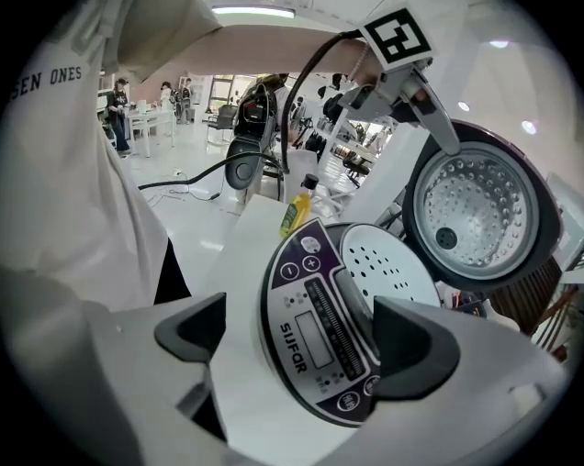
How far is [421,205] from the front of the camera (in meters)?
0.231

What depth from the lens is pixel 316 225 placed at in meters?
0.157

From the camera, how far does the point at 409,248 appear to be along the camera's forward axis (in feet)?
0.796

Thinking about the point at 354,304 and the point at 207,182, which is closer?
the point at 354,304

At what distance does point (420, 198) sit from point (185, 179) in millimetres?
2231

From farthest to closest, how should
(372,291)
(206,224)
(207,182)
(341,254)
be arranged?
(207,182)
(206,224)
(372,291)
(341,254)

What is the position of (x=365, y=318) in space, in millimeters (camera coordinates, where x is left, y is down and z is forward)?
(-55, 65, 87)

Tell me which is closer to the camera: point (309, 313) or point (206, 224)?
point (309, 313)

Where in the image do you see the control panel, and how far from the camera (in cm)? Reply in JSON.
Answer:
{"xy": [315, 333], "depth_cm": 8.3}

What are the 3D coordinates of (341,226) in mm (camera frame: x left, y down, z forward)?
(-83, -11, 223)

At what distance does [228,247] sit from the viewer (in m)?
0.350

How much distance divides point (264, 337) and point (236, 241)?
319 mm

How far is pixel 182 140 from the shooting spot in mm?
2139

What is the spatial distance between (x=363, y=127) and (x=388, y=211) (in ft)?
6.253

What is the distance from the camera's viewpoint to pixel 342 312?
0.091 meters

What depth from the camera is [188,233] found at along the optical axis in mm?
1121

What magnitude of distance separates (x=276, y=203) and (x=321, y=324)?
504 mm

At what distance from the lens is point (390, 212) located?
1.176 meters
